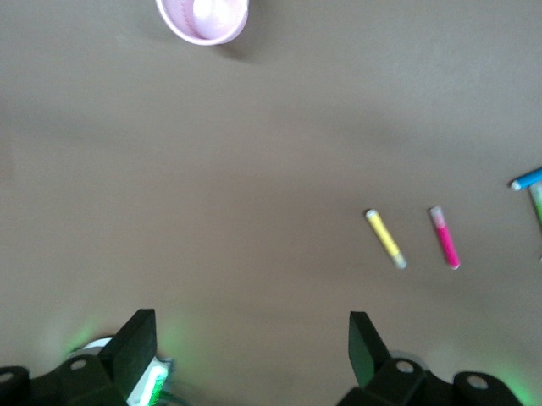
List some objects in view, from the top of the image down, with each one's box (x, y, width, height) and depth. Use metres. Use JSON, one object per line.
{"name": "light purple cup", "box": [156, 0, 93, 46], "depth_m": 0.403}
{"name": "pink marker", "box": [429, 206, 32, 64], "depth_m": 0.547}
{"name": "yellow marker", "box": [366, 209, 40, 60], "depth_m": 0.527}

